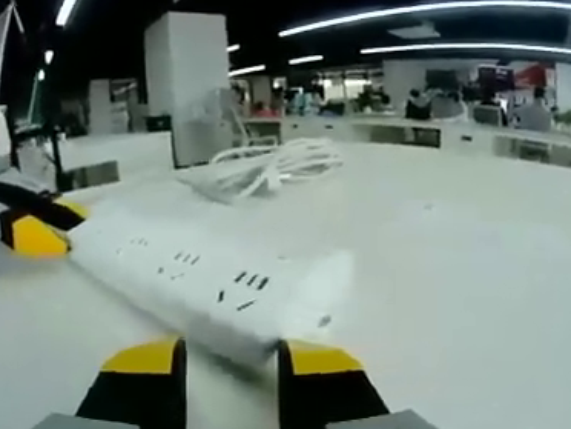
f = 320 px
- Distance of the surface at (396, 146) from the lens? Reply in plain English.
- The surface at (396, 146) sits about 865 mm away.
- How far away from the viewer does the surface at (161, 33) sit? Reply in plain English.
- Its depth is about 4037 mm.
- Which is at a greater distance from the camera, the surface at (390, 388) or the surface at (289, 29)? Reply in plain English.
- The surface at (289, 29) sits farther back.
